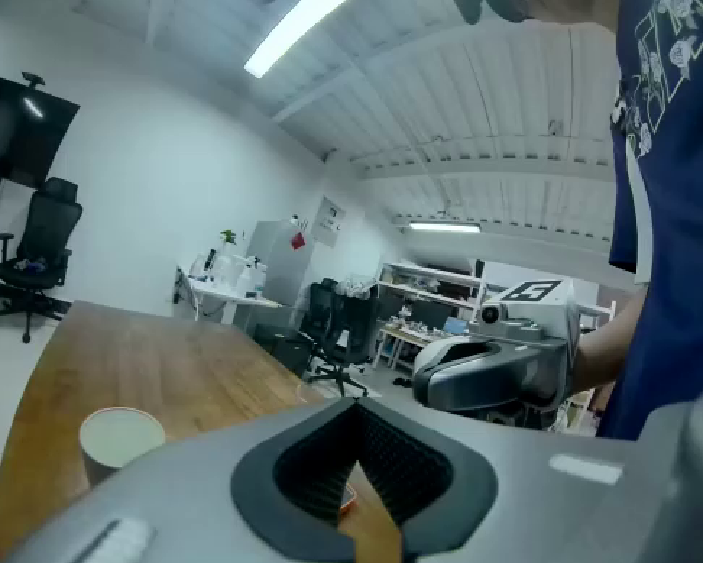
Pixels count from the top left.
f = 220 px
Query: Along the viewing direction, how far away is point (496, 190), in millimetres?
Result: 2618 millimetres
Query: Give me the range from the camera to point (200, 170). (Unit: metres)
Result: 1.876 metres
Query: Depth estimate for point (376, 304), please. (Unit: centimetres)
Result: 203.9 centimetres
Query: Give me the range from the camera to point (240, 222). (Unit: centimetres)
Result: 230.4 centimetres
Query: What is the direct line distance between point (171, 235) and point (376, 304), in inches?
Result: 84.6 inches
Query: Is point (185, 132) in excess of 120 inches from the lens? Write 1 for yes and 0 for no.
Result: 0
